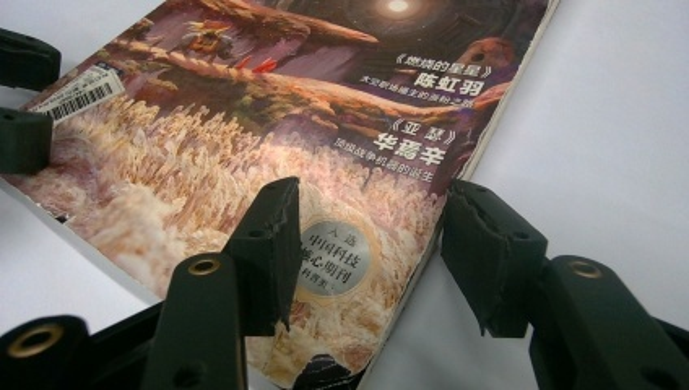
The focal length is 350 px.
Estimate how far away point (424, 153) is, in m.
0.106
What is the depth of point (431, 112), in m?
0.116
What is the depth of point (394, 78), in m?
0.130
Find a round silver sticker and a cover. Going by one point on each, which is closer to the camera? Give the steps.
Round silver sticker: at (335, 251), depth ~ 9.4 cm
Cover: at (338, 93), depth ~ 13.1 cm
Comparison: 9.4 < 13.1
Closer to the camera: round silver sticker
